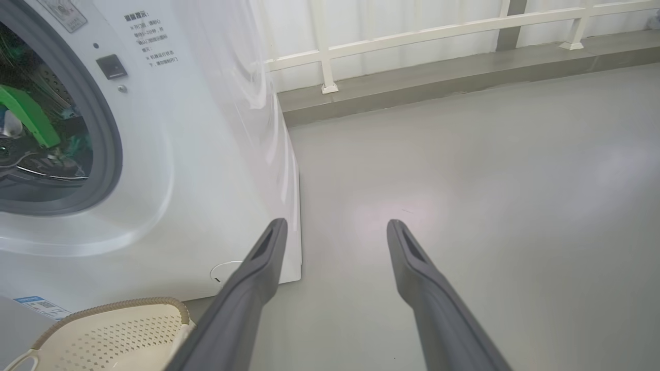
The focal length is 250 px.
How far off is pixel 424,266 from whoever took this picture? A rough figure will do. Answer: Roughly 8 centimeters.
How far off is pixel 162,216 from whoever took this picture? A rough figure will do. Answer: Roughly 38 centimeters.
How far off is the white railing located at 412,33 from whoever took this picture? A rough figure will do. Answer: Roughly 109 centimeters.
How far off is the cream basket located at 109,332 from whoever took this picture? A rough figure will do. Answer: Roughly 46 centimeters.
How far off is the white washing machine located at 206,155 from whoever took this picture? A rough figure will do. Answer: Roughly 32 centimeters.
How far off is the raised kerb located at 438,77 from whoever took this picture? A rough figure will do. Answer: Roughly 111 centimeters.
